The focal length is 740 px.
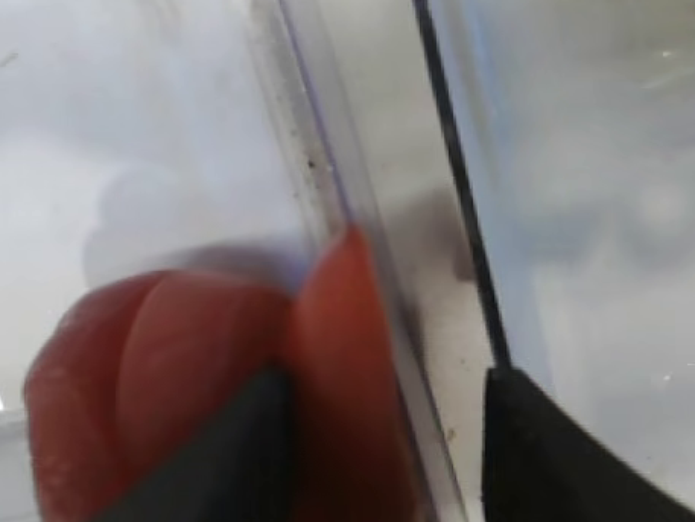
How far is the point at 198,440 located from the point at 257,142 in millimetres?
75

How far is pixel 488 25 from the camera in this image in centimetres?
13.9

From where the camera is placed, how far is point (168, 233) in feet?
0.53

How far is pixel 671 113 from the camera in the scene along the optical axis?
0.14m

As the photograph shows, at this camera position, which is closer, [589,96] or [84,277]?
[589,96]

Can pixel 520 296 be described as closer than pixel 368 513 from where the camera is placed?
No

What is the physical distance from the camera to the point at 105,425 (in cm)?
11.3

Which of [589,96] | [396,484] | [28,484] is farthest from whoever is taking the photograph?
[28,484]

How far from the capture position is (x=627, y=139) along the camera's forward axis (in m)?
0.14

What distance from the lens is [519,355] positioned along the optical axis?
0.532 feet

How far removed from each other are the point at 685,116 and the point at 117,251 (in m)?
0.12

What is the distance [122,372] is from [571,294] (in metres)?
0.09

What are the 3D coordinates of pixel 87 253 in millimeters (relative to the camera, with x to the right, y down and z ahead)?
(-57, -2, 166)

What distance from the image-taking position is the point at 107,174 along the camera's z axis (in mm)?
160

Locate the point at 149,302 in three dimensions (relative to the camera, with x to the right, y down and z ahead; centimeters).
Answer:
(-3.3, 0.7, 12.9)

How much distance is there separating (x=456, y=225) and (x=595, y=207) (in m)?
0.03

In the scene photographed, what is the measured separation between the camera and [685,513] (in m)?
0.07

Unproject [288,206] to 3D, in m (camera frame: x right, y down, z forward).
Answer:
(-0.012, -0.012, 0.157)

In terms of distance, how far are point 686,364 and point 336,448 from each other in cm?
9.0

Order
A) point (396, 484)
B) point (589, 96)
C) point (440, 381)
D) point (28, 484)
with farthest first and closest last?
point (28, 484), point (440, 381), point (589, 96), point (396, 484)

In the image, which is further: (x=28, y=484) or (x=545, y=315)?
(x=28, y=484)

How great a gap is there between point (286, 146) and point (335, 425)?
65 mm

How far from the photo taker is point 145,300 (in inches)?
5.13
